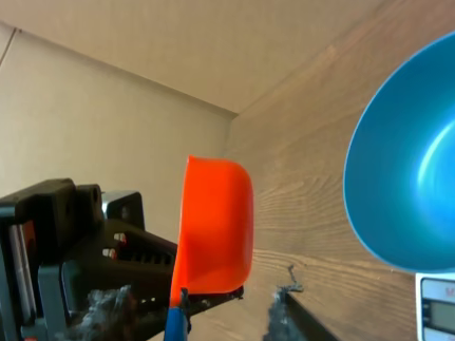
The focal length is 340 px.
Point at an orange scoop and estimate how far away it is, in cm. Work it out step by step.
Location: (212, 266)
Edge pixels: (209, 293), (225, 161)
Span in pixels = √((225 - 209)² + (293 - 161)²) = 133 px
Physical span ≈ 5.4 cm
Depth = focal length × physical span / span in pixels = 340 × 5.4 / 133 = 13.8 cm
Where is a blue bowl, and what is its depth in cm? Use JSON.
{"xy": [444, 177], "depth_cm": 28.6}
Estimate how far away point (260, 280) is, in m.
0.61
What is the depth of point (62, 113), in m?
0.92
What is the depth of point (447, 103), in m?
0.28
